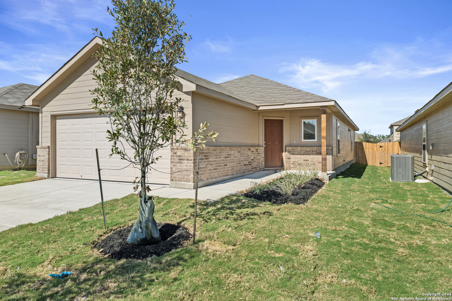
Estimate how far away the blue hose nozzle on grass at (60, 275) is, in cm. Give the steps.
Edge pixels: (49, 276), (71, 272)
Physical span: about 25.5 cm
Span in pixels = sqrt((71 - 49)^2 + (276 - 272)^2) = 22 px
Focal length: about 250 px
Depth = focal length * physical span / span in pixels = 250 * 25.5 / 22 = 289.8 cm
